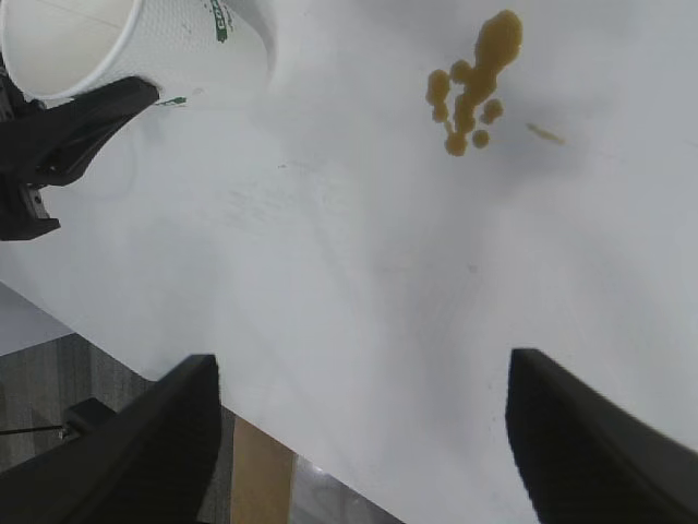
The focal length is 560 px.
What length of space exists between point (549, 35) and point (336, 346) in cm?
22.1

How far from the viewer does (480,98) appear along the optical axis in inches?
11.52

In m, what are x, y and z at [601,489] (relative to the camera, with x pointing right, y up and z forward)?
(0.036, -0.034, 0.081)

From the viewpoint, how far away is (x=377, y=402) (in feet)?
1.17

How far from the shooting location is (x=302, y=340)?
1.265 feet

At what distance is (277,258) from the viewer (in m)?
0.39

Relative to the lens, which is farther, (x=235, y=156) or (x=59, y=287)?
(x=59, y=287)

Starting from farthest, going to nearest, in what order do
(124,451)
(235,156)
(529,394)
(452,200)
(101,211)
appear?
1. (101,211)
2. (235,156)
3. (452,200)
4. (529,394)
5. (124,451)

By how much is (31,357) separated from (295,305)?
2.01 m

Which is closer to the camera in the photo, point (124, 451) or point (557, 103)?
point (124, 451)

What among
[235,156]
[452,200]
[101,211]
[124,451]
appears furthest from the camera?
[101,211]

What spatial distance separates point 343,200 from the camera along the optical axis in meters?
0.35

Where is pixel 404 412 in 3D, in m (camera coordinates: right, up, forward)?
(0.032, -0.101, 0.348)

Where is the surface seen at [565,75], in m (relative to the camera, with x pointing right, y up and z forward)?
(0.102, 0.083, 0.269)

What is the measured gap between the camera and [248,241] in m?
0.40

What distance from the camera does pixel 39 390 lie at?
2.03 metres

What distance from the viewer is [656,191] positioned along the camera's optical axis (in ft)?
0.85

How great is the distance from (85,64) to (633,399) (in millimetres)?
306

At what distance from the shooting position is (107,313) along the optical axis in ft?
1.65

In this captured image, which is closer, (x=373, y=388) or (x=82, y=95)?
(x=82, y=95)

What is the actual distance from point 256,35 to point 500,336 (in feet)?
0.76

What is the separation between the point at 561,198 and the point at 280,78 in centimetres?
18.8

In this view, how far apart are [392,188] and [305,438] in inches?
7.44
